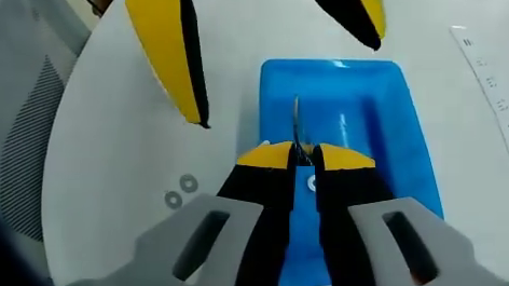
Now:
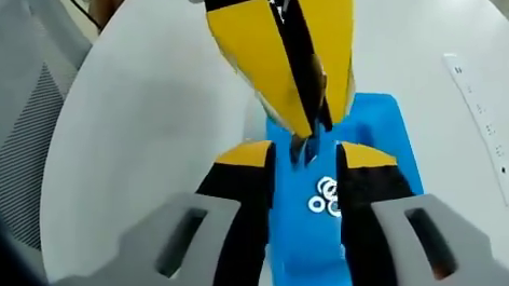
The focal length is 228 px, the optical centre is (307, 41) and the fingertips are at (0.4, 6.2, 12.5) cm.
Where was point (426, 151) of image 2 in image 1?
[436, 125]
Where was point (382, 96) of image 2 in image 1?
[385, 64]
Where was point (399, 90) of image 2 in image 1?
[405, 60]
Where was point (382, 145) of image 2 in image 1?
[385, 118]
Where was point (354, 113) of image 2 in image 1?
[356, 83]
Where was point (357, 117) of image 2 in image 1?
[360, 87]
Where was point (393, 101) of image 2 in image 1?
[397, 70]
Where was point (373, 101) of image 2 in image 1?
[376, 70]
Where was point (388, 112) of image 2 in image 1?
[393, 82]
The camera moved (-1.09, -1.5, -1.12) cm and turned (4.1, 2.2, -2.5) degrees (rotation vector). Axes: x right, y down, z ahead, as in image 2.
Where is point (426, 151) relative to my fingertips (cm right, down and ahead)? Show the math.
Same point in image 1: (436, 125)
Lens distortion: too large to triangulate
Depth by eye ≈ 22.1 cm
Right of the camera ≈ 14.1 cm
Down from the camera ≈ 13.1 cm
From the fingertips = (right, down, depth) - fingertips = (14.1, 13.1, 22.1) - (0.4, 6.2, 12.5) = (13.7, 6.9, 9.6) cm
Between the fingers? no
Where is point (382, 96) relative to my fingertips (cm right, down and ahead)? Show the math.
Same point in image 1: (385, 64)
Lens distortion: too large to triangulate
Depth by eye ≈ 20.7 cm
Right of the camera ≈ 7.2 cm
Down from the camera ≈ 5.3 cm
From the fingertips = (right, down, depth) - fingertips = (7.2, 5.3, 20.7) - (0.4, 6.2, 12.5) = (6.8, -0.9, 8.2) cm
Between the fingers? no
